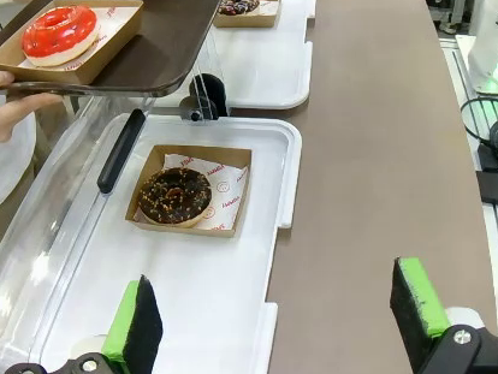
Operator: What's the actual width across the chocolate donut at (176, 199)? A rough figure will do.
Robot: Looks like 9 cm.
Operator: Find the depth of the red donut at (60, 36). A rough figure will do.
Robot: I'd estimate 41 cm.
Operator: Of the chocolate donut at (176, 199) and the white display tray at (264, 66), which lies nearer to the camera?
Robot: The chocolate donut, by the look of it.
